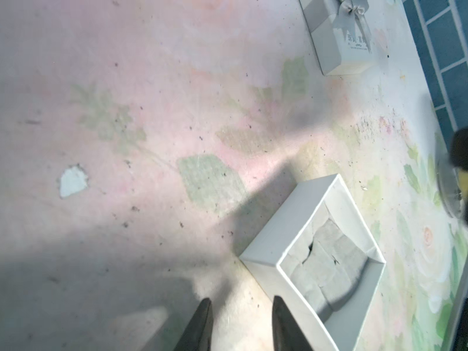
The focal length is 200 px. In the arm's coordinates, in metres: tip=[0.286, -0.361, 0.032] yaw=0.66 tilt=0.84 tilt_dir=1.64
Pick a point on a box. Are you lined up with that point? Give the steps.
Box: at (344, 53)
Where the gripper would land if it went straight down: (228, 292)
Error right in the image ≈ 0.099 m
Error up in the image ≈ 0.172 m
Image right, in the arm's axes = (cos(yaw), sin(yaw)) = (cos(0.66), sin(0.66)) = (0.790, 0.613)
Image up, in the arm's axes = (-sin(yaw), cos(yaw)) = (-0.613, 0.790)
Move = error right × image right + error up × image up = 0.099 × (0.790, 0.613) + 0.172 × (-0.613, 0.790) = (-0.027, 0.197) m
Target = tip + move = (0.286, -0.361) + (-0.027, 0.197) = (0.259, -0.164) m
Distance to move = √((-0.027)² + 0.197²) = 0.199 m
Lined up (within 0.02 m)? 0.199 ≥ 0.02, so no
